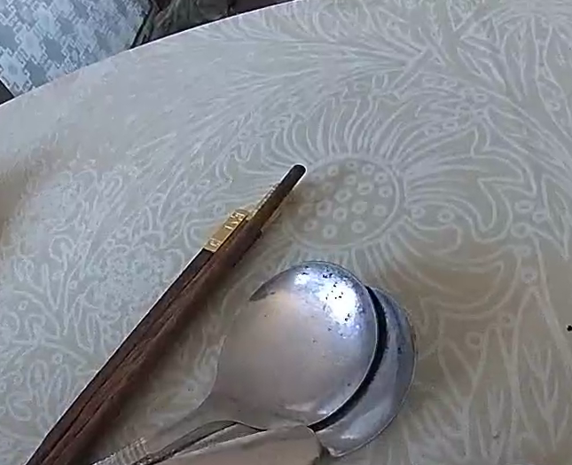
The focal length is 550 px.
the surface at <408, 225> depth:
19 centimeters
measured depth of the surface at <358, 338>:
14 centimeters
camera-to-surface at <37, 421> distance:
19 centimeters
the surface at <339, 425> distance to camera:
14 centimeters
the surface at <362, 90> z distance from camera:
25 centimeters
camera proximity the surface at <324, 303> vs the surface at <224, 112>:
The surface at <324, 303>
